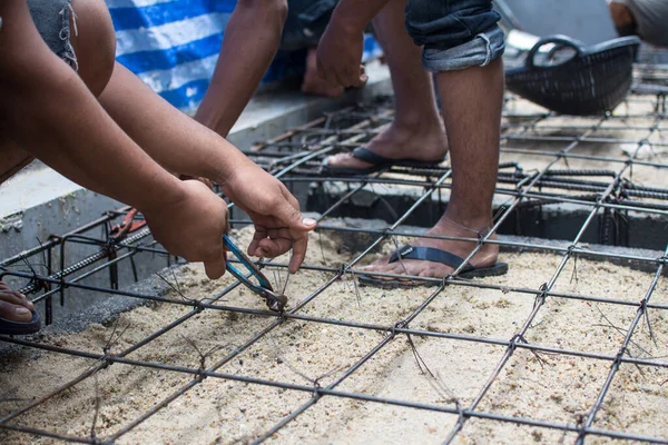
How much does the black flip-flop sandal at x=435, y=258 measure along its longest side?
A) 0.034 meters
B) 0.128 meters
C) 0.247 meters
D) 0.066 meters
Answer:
C
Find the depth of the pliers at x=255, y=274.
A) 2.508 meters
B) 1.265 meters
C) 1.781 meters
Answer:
C
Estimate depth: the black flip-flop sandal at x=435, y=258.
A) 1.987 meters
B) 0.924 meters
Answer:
A
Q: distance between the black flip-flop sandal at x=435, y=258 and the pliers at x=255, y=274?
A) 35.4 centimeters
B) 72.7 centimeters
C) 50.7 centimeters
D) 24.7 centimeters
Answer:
A
